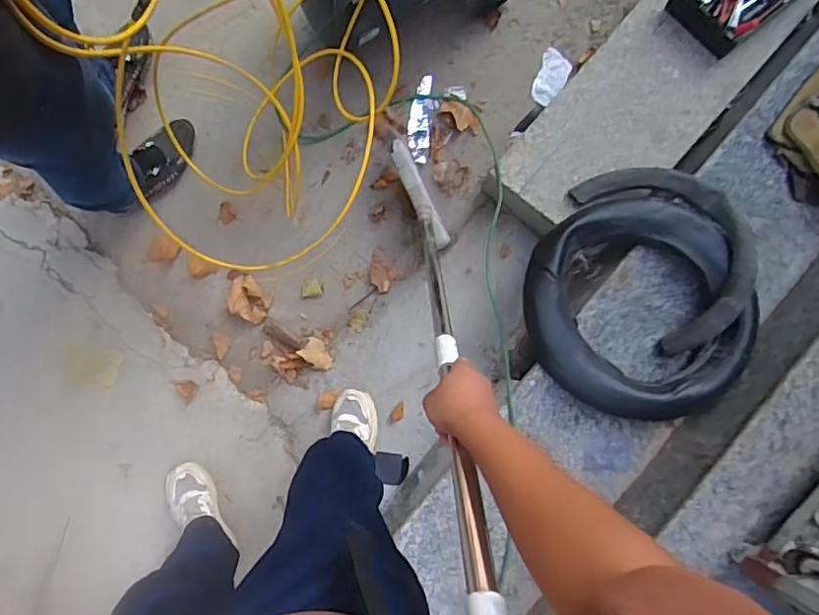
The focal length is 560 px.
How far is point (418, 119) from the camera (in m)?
1.350
